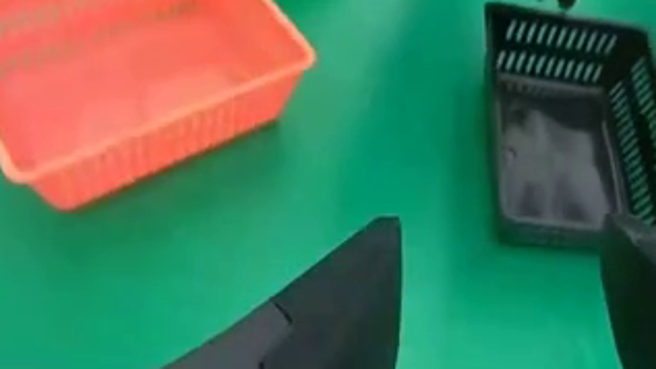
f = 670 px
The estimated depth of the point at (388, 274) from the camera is 8.8 centimetres.
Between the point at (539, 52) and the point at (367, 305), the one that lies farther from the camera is the point at (539, 52).
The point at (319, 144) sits 38.8 centimetres from the camera.
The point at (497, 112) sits 37.3 centimetres from the camera.
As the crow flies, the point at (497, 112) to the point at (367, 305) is 31.5 centimetres.
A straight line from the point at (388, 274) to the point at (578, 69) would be 37.5 centimetres long.
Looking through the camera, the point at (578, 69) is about 41.7 centimetres away.
